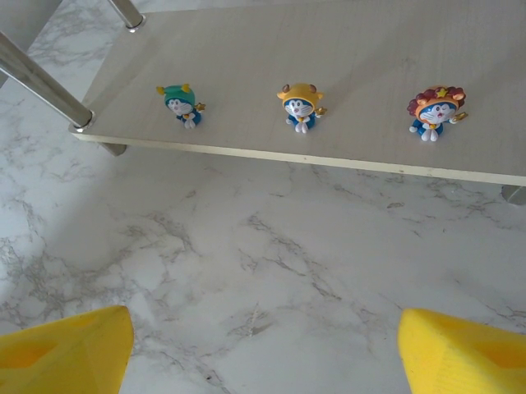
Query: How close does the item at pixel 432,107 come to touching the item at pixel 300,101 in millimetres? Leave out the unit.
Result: 66
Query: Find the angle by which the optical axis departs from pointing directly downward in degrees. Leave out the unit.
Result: 28
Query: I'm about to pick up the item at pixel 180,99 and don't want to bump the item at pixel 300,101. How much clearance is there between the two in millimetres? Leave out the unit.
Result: 85
